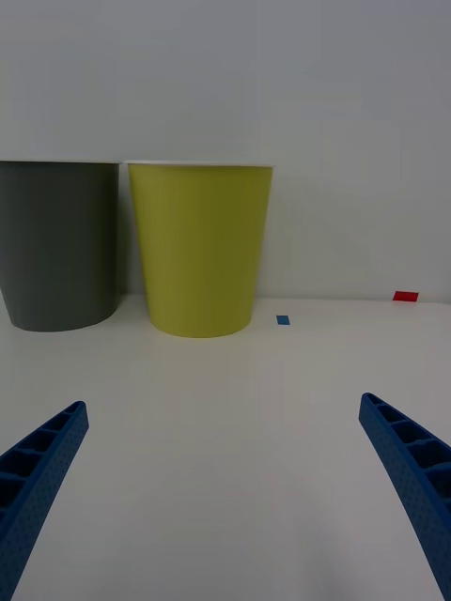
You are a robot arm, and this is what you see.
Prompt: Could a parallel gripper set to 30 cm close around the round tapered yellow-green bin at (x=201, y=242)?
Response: Yes.

